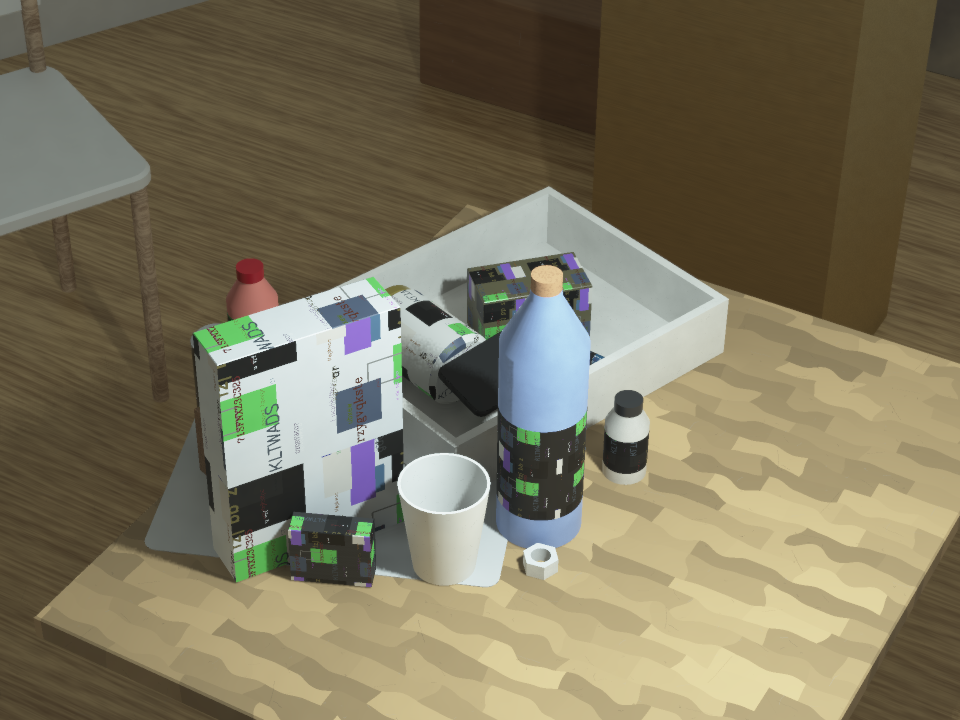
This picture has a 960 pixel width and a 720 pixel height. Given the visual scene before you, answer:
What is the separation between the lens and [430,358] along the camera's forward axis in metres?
2.222

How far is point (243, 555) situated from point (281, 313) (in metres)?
0.257

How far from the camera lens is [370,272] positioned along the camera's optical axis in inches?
92.31

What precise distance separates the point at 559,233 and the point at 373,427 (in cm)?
55.1

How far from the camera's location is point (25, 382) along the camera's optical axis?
357.5 cm

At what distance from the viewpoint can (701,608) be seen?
2.030 meters

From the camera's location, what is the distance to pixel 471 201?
4.034 metres

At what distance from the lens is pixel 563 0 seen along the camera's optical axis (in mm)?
4165

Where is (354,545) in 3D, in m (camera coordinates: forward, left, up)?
(2.016, 0.122, -0.181)

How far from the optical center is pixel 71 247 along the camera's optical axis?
3.899 meters

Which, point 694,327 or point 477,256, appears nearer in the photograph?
point 694,327

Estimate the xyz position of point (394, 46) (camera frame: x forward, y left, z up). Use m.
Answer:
(4.516, 0.187, 0.685)

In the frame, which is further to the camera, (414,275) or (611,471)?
(414,275)

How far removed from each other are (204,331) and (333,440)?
17.7cm

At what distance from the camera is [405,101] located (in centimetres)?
433.1

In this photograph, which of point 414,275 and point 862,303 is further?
point 862,303

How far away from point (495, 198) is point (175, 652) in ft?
7.129
